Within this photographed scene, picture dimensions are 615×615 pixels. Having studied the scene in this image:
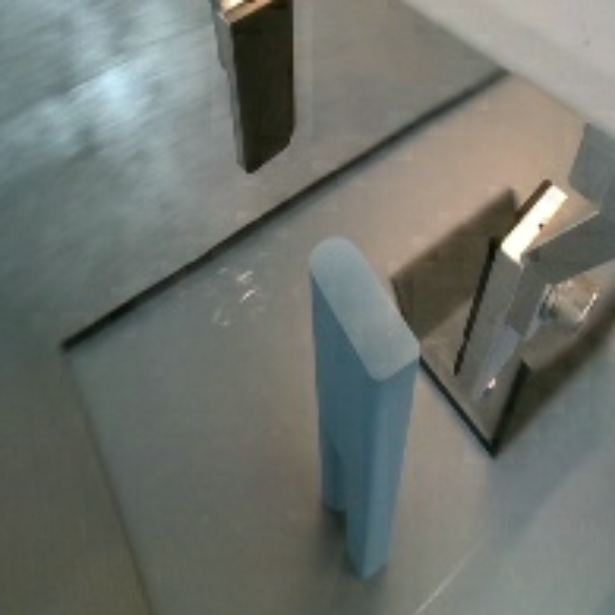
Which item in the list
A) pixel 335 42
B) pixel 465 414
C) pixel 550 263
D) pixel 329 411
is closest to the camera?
pixel 550 263

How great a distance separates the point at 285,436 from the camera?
320 mm

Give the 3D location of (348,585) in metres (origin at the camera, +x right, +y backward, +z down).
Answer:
(0.023, -0.272, 0.117)

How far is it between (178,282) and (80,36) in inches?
5.81

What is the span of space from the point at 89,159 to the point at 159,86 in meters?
0.066

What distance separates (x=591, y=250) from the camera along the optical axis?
92mm

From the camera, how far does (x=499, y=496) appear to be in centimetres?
29.1

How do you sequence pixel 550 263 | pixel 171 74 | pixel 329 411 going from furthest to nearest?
pixel 171 74 > pixel 329 411 > pixel 550 263

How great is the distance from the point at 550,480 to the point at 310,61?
31.0cm

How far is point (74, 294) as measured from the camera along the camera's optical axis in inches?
14.18

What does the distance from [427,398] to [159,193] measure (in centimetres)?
22.8

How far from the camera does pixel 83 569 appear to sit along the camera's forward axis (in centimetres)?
25.6

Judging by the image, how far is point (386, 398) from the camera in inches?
6.56

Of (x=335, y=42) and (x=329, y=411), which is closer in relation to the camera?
(x=329, y=411)

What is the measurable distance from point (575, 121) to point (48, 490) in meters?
0.492

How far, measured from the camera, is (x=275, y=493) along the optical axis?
0.301 metres

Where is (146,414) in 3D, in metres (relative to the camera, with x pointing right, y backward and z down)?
(-0.108, -0.334, 0.054)

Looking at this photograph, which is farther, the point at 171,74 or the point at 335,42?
the point at 335,42

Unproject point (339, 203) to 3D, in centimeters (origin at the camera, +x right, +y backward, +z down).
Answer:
(2.7, -42.8, -6.7)

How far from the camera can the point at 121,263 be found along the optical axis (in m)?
0.372

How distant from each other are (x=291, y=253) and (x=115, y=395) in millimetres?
154

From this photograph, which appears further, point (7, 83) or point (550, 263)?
point (7, 83)

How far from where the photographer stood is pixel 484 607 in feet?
0.856
